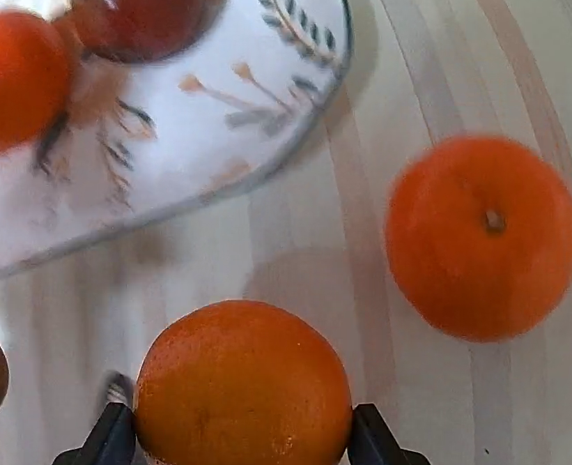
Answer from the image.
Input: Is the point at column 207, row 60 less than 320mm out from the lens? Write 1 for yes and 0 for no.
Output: 1
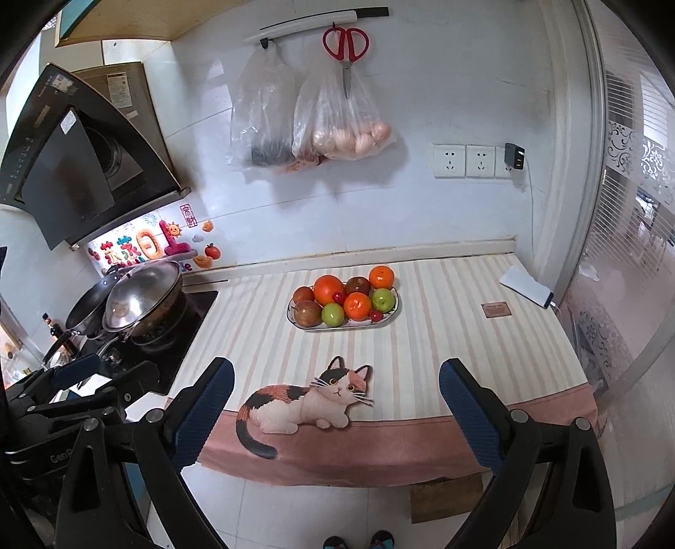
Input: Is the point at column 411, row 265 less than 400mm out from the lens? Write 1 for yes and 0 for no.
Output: 0
